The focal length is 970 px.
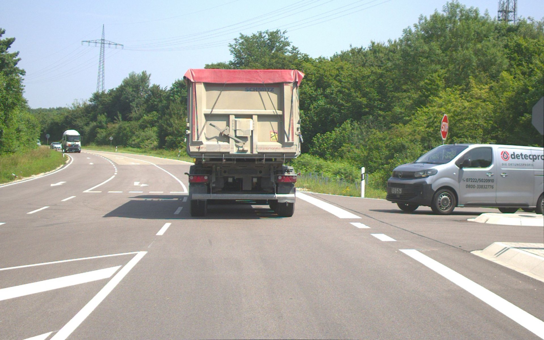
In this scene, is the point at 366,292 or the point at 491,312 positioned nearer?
the point at 491,312

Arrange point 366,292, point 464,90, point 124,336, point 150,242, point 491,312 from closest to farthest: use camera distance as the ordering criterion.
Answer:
1. point 124,336
2. point 491,312
3. point 366,292
4. point 150,242
5. point 464,90

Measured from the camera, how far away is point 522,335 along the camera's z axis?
813 centimetres

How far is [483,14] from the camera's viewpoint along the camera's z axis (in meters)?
59.8

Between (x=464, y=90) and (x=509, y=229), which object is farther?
(x=464, y=90)

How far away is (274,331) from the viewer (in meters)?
8.27

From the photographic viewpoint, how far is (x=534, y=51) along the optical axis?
6109 cm

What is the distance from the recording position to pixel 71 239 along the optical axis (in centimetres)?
1680

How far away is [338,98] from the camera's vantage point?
2881 inches

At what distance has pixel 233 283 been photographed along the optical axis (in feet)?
36.8

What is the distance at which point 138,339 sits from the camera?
7.89 metres

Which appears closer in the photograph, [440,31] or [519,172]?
[519,172]

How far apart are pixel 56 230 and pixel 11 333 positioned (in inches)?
415

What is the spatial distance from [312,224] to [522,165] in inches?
303

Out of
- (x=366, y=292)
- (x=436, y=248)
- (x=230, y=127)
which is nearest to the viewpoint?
(x=366, y=292)

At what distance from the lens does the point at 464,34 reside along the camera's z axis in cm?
5837

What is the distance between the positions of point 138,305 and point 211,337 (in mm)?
1785

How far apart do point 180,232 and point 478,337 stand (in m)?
10.7

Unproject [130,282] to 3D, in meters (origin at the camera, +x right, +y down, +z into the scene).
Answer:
(-1.62, 1.34, 11.26)

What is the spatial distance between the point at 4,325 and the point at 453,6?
2149 inches

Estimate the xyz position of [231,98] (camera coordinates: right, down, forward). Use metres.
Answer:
(-0.84, -1.49, 21.44)

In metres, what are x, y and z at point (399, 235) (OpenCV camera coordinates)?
(2.37, 1.25, 17.83)

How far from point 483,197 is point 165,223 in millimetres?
8719
